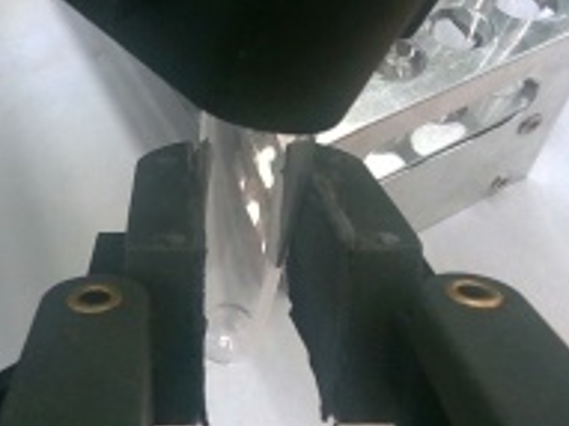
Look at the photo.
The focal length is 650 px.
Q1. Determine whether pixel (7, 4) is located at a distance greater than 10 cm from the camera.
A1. yes

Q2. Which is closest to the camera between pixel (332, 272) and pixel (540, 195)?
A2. pixel (332, 272)

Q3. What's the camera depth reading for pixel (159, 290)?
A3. approximately 7.8 cm

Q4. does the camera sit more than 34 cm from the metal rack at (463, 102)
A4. no

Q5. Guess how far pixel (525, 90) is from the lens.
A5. approximately 20.7 cm

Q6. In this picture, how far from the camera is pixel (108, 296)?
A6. approximately 7.2 cm

